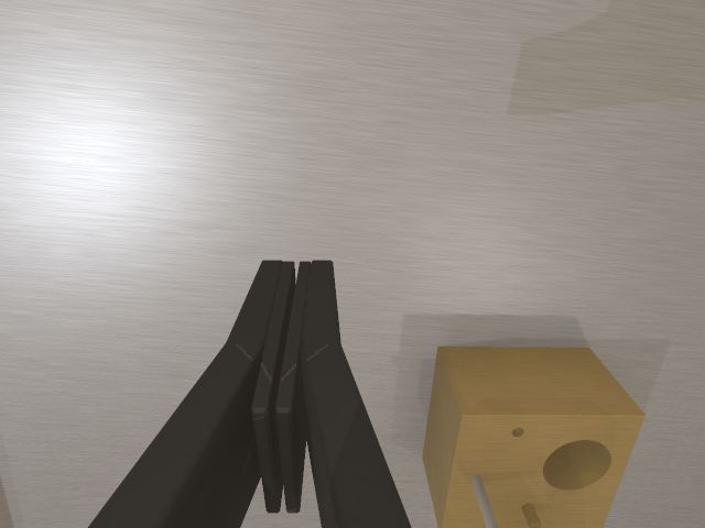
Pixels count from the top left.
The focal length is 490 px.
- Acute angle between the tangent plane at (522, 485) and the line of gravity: 90 degrees
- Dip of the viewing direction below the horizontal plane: 65 degrees
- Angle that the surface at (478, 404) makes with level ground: 90 degrees
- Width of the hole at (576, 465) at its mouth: 3 cm
